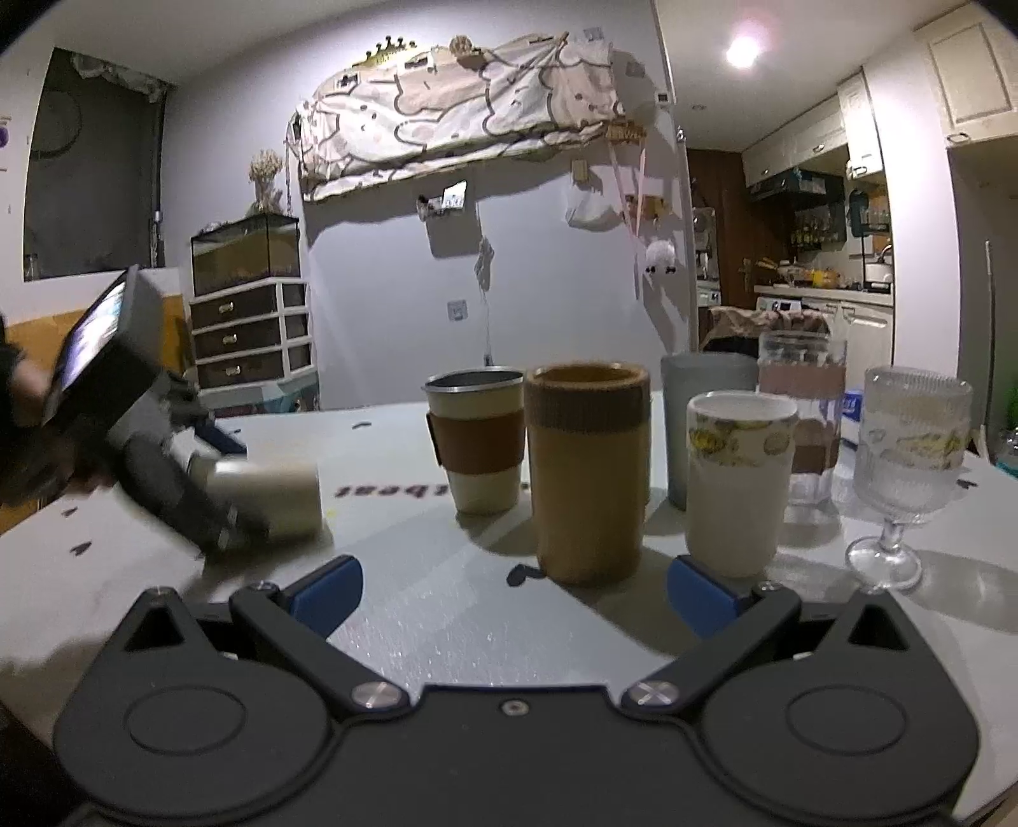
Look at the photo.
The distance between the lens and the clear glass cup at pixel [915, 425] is 0.175 m.
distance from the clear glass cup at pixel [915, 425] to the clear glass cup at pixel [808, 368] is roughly 0.125 m
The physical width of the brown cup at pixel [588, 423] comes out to 0.065 m.
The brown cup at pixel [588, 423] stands 0.116 m high.
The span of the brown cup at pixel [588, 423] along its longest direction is 0.132 m.
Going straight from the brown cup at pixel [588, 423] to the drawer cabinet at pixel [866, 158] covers 2.204 m.
